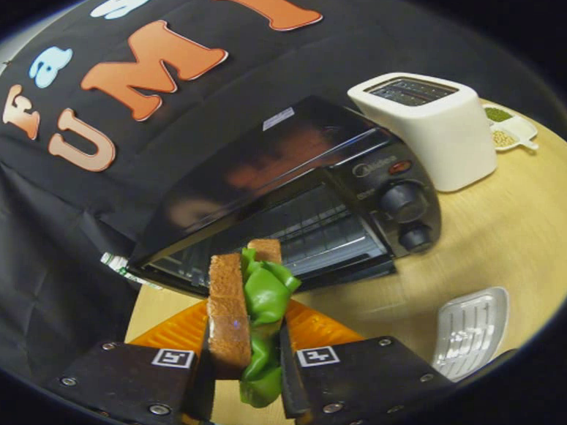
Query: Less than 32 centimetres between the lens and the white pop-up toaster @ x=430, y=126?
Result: Yes.
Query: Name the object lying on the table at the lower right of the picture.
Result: It is a clear, ridged plastic tray or container.
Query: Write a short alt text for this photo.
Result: A robotic gripper holds a sandwich with green lettuce in front of a black toaster oven on a wooden table.
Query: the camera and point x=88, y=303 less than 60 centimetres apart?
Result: No.
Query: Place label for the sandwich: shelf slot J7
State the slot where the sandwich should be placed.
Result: Shelf slot J7
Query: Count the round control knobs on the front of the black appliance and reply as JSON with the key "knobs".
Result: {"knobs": 2}
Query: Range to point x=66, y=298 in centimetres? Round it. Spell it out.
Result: Sixty-six centimetres.
